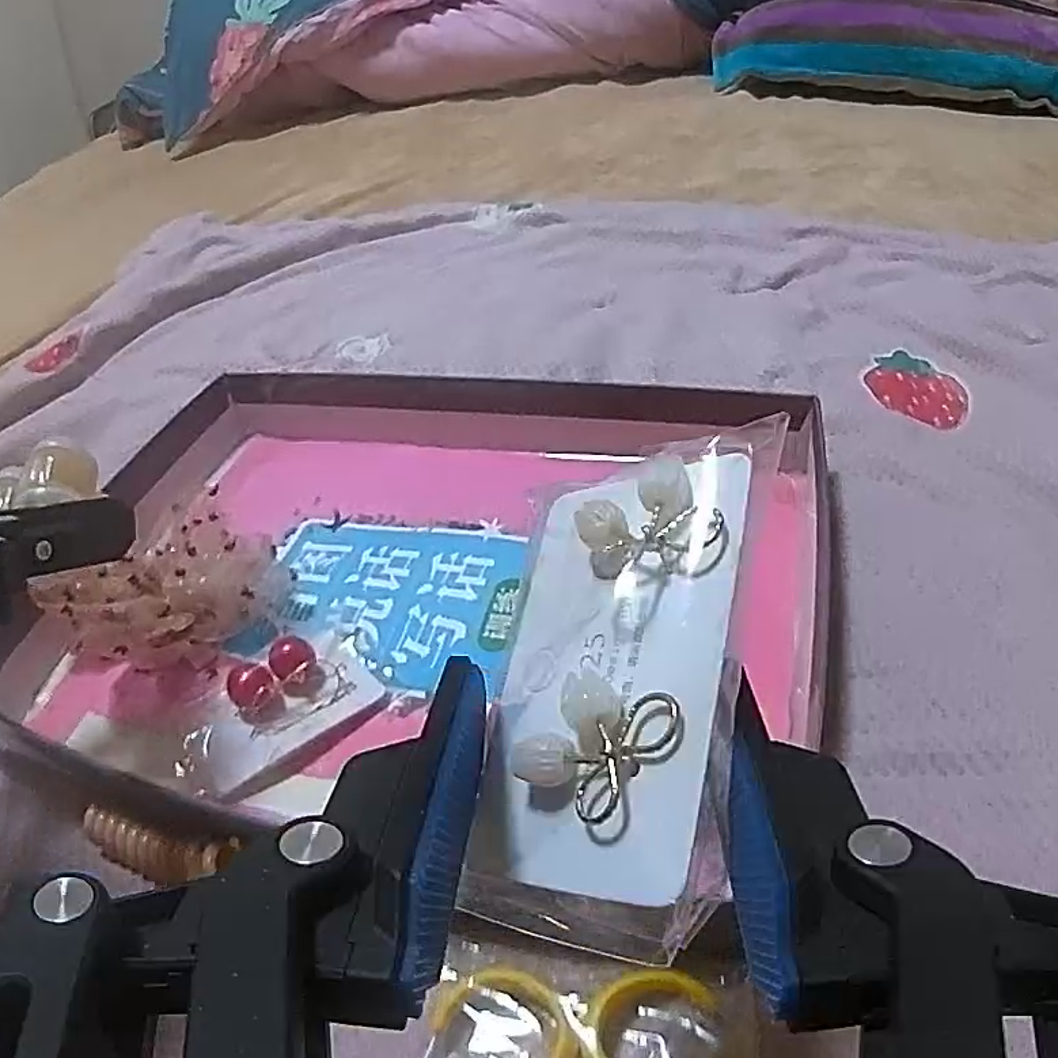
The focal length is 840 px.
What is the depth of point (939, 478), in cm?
34.1
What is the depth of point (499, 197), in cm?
72.5
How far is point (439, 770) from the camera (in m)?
0.09
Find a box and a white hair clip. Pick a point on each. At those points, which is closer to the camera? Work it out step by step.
Box: at (363, 448), depth ≈ 40.1 cm
White hair clip: at (686, 546), depth ≈ 12.0 cm
Depths: 12.0 < 40.1
Closer: white hair clip
